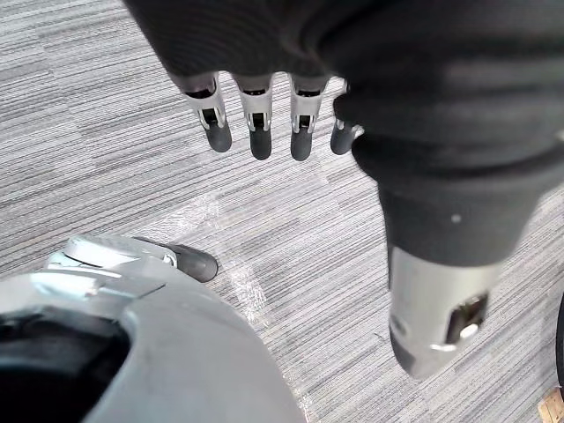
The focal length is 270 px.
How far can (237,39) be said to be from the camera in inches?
2.78

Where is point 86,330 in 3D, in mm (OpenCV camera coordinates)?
(-108, 60, 143)

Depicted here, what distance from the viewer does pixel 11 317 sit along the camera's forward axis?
140 mm

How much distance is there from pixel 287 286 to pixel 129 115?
0.490m

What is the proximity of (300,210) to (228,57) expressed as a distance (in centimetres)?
55.0

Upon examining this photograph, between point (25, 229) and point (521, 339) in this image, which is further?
point (521, 339)

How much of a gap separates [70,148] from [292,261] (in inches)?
19.56

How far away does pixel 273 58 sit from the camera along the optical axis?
0.076 metres

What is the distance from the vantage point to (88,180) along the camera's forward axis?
1.700 ft

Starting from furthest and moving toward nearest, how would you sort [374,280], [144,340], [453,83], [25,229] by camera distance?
[374,280] → [25,229] → [144,340] → [453,83]

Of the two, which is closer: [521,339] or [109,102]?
[109,102]

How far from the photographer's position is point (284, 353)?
613 mm

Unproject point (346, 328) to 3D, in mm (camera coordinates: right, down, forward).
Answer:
(142, 267, 655)

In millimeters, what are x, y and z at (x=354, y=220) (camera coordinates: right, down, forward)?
(164, 3, 664)

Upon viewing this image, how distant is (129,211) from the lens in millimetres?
533

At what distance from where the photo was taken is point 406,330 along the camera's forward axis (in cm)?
8.7

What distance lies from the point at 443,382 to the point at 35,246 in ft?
3.278

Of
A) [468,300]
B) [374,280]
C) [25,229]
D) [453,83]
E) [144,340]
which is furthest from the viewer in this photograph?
[374,280]

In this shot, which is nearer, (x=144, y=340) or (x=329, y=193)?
(x=144, y=340)

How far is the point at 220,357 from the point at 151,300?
70 mm

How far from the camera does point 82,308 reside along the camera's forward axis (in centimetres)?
15.5

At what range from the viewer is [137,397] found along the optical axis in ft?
0.364

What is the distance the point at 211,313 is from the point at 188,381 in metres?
0.066
